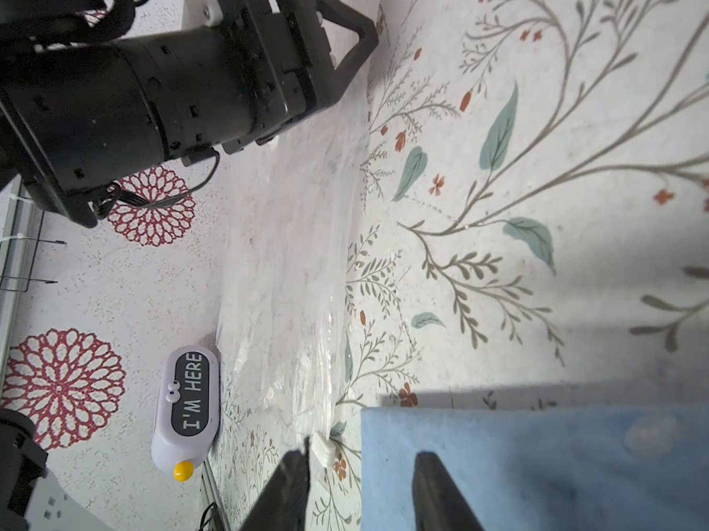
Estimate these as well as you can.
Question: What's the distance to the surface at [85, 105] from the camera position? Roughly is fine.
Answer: It's roughly 16 cm from the lens.

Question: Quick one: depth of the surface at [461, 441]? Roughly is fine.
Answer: Roughly 13 cm.

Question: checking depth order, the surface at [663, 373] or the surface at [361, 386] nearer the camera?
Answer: The surface at [663, 373] is closer to the camera.

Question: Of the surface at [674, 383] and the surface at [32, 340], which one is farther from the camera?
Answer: Looks like the surface at [32, 340].

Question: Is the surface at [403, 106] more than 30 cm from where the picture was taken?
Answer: No

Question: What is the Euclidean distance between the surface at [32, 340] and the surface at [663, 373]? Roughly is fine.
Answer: My estimate is 90 cm.

